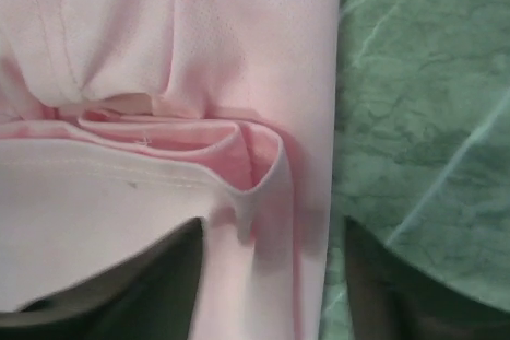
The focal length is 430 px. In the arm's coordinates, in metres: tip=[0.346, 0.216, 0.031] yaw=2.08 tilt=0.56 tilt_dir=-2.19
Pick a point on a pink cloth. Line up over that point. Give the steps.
Pink cloth: at (192, 20)
Going straight down, the gripper lands at: (273, 226)
Gap right in the picture ~ -0.025 m
Gap up in the picture ~ 0.069 m
Picture right, in the arm's axes = (cos(yaw), sin(yaw)) = (cos(2.08), sin(2.08)) = (-0.487, 0.873)
Picture up, in the arm's axes = (-sin(yaw), cos(yaw)) = (-0.873, -0.487)
Move = gap right * picture right + gap up * picture up = -0.025 * (-0.487, 0.873) + 0.069 * (-0.873, -0.487) = (-0.048, -0.055) m
Goal = tip + move = (0.346, 0.216) + (-0.048, -0.055) = (0.298, 0.161) m
Distance to move = sqrt((-0.048)**2 + (-0.055)**2) = 0.073 m
Lined up before the move (within 0.02 m)? 0.073 >= 0.02, so no
